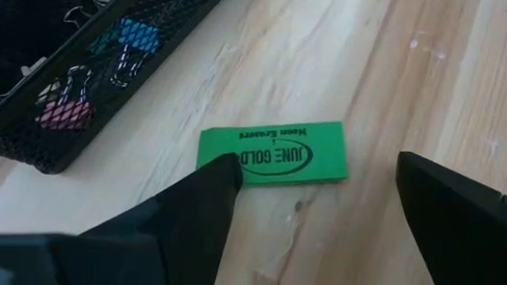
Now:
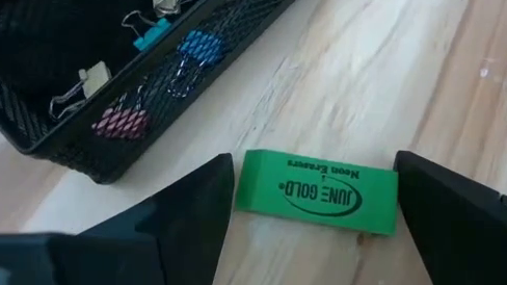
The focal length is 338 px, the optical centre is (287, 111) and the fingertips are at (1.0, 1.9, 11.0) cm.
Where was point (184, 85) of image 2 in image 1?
[126, 76]
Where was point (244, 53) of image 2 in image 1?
[185, 41]
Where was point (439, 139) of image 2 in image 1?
[372, 107]
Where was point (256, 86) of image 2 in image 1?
[197, 72]
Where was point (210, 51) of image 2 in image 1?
[149, 42]
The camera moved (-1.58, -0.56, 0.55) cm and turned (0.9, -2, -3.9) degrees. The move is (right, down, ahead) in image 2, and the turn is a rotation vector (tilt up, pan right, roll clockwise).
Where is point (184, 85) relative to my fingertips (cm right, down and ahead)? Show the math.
In image 1: (126, 76)
Lens distortion: small
With the camera's turn undone = (126, 76) rotated by (-0.9, 2, 3.9) degrees = (143, 72)
Shift in x = 143 − 184 = -41 px
Pixels from centre = 143 − 287 = -144 px
Depth = (focal length × move right − pixels from centre × move ahead) / shift = (338 × (-1.58) − (-144) × 0.55) / (-41) = (-534.04 − (-79.2)) / (-41) = -454.84 / (-41) = 11.1 cm
Right of the camera = (x − centre x) × depth / focal length = (184 − 287) × 11.1 / 338 = -3.4 cm
Down from the camera = (y − centre y) × depth / focal length = (85 − 111) × 11.1 / 338 = -0.9 cm
From the fingertips = (right, down, depth) − fingertips = (-3.4, -0.9, 11.1) − (1.0, 1.9, 11.0) = (-4.4, -2.8, 0.1) cm
Would closing now pinch that exact spot? no
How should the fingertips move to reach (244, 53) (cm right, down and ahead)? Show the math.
In image 1: (185, 41)
Lens distortion: small
With the camera's turn undone = (185, 41) rotated by (-0.9, 2, 3.9) degrees = (203, 41)
Shift in x = 203 − 244 = -41 px
Pixels from centre = 203 − 287 = -84 px
Depth = (focal length × move right − pixels from centre × move ahead) / shift = (338 × (-1.58) − (-84) × 0.55) / (-41) = (-534.04 − (-46.2)) / (-41) = -487.84 / (-41) = 11.9 cm
Right of the camera = (x − centre x) × depth / focal length = (244 − 287) × 11.9 / 338 = -1.5 cm
Down from the camera = (y − centre y) × depth / focal length = (53 − 111) × 11.9 / 338 = -2.0 cm
From the fingertips = (right, down, depth) − fingertips = (-1.5, -2.0, 11.9) − (1.0, 1.9, 11.0) = (-2.5, -3.9, 0.9) cm
Would closing now pinch that exact spot? no
